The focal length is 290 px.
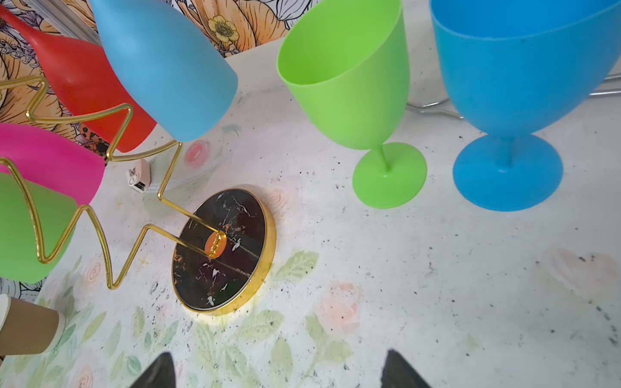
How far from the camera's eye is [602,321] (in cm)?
20.8

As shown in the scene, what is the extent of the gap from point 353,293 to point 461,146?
16.9 cm

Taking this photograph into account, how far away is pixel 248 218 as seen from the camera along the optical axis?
1.147 ft

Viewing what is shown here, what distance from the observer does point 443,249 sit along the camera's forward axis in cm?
26.5

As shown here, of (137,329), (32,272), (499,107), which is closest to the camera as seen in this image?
(499,107)

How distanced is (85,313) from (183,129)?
0.409 metres

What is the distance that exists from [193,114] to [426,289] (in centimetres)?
24.2

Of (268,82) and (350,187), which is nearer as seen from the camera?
(350,187)

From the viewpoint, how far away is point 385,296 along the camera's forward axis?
0.266m

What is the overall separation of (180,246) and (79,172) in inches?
5.87

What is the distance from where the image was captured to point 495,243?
0.823ft

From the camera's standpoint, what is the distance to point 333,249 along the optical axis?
0.307 m

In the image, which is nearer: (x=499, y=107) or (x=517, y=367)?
(x=499, y=107)

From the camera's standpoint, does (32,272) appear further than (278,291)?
No

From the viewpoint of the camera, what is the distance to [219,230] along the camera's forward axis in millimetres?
358

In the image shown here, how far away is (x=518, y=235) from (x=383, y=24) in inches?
7.22

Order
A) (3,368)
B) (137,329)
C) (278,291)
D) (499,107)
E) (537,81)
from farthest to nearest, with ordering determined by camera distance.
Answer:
(3,368), (137,329), (278,291), (499,107), (537,81)

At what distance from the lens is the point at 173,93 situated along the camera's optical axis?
0.222 meters

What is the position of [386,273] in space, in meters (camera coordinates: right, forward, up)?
(0.068, 0.274, -0.069)

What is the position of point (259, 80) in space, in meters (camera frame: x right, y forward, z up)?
(-0.094, 0.515, 0.189)

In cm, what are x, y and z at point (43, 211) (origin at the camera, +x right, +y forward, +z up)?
(-21.8, 21.2, -1.3)

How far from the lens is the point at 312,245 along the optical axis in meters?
0.320

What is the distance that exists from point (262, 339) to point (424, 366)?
0.153 meters
